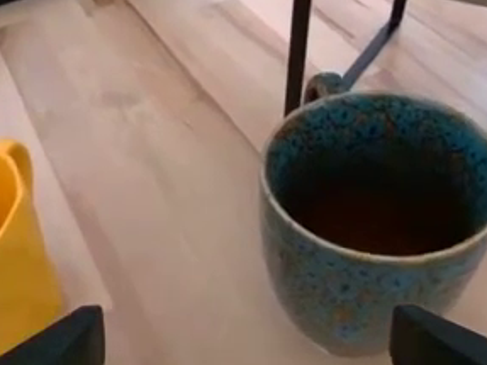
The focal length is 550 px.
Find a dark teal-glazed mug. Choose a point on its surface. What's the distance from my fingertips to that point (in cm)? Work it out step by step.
Where the fingertips would meet: pixel (256, 325), depth ≈ 10.9 cm
Dark teal-glazed mug: pixel (386, 194), depth ≈ 28.8 cm
Forward = object depth − fingertip depth = 28.8 − 10.9 = 17.9 cm
Right of the fingertips ≈ 8.6 cm
Down from the fingertips ≈ -3.8 cm
Distance = √(forward² + right² + down²) = √(17.9² + 8.6² + (-3.8)²) = 20.2 cm
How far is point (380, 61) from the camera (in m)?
0.46
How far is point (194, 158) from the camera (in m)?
0.41
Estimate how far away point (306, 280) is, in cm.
23.4
